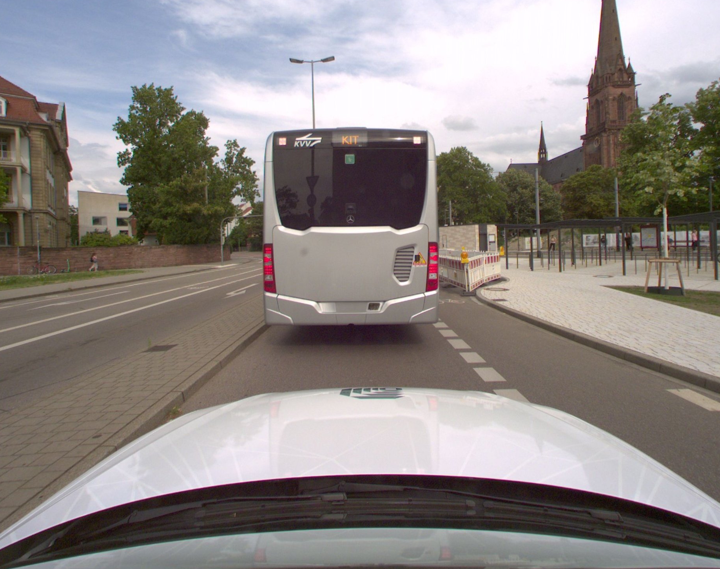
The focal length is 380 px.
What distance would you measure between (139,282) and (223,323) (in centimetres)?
1897

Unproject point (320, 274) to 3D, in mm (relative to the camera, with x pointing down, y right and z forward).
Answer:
(-156, -553, 5318)

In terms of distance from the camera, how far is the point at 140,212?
5991 cm

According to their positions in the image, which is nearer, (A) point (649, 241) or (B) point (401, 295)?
(B) point (401, 295)

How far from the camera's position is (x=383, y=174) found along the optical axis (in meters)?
5.25

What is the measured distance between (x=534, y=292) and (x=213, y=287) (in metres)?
12.7

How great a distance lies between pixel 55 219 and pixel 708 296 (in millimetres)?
63909

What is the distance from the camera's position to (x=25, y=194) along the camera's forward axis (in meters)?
39.8

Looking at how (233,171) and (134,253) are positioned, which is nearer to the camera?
(134,253)

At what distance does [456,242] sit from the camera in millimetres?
29862

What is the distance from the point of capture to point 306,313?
538 cm

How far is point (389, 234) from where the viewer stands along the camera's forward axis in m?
5.23

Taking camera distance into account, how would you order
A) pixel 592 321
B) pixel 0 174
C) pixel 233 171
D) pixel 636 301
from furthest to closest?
pixel 233 171 > pixel 0 174 > pixel 636 301 > pixel 592 321

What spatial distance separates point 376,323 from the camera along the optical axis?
5.28 metres

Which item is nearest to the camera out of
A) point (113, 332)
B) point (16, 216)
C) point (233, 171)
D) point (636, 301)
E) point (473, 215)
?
point (113, 332)

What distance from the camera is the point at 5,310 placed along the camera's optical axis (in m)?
12.7

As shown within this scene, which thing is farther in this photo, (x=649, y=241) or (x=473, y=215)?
(x=473, y=215)

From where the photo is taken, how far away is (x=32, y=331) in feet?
27.9

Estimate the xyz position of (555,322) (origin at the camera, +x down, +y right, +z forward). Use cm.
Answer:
(65, 349, 684)

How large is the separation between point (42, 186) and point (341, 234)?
164ft

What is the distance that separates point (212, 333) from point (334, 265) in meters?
2.53

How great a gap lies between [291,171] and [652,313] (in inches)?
297

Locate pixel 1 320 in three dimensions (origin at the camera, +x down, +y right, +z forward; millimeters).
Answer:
(916, -9687, 10586)
